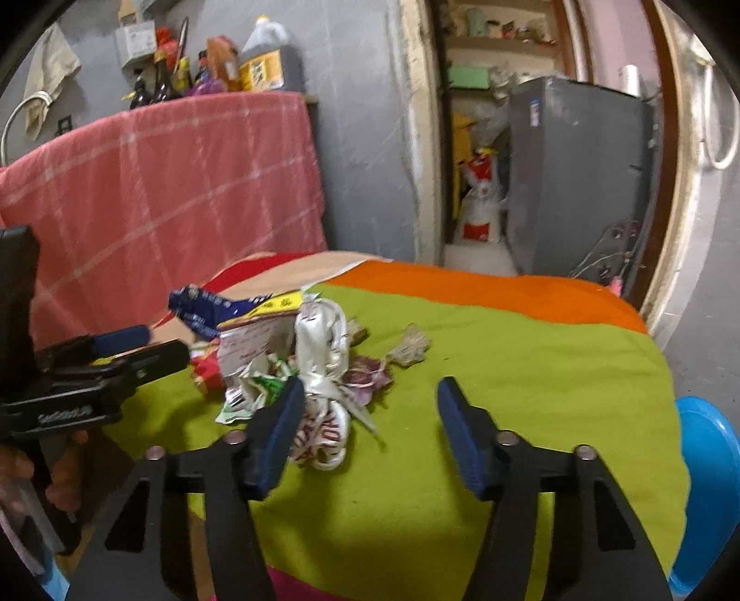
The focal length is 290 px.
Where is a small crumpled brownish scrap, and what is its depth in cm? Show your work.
Location: (411, 347)
Opposite edges: (399, 342), (423, 360)
Size in pixels = √((423 - 399)² + (360 - 342)²) = 30 px
True size ≈ 2.1 cm
Depth = focal length × true size / size in pixels = 290 × 2.1 / 30 = 20.3 cm
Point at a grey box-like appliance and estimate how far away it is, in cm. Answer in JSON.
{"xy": [577, 176], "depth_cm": 68.7}
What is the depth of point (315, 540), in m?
0.096
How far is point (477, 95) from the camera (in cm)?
119.5
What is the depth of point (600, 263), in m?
0.776
